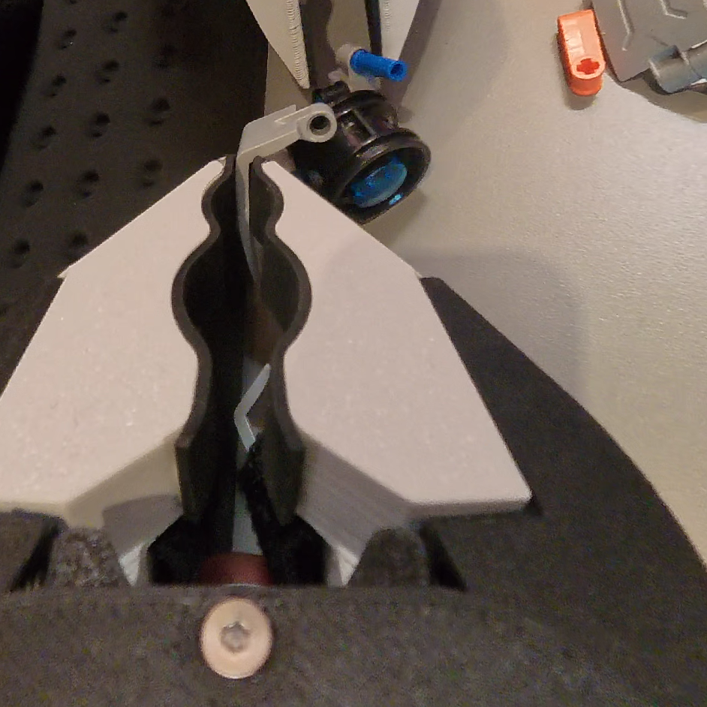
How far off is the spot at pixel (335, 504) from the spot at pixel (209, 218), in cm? 5.4cm
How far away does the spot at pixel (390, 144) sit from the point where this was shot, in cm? 13.7cm
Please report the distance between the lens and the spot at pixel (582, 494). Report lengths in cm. 7.5cm
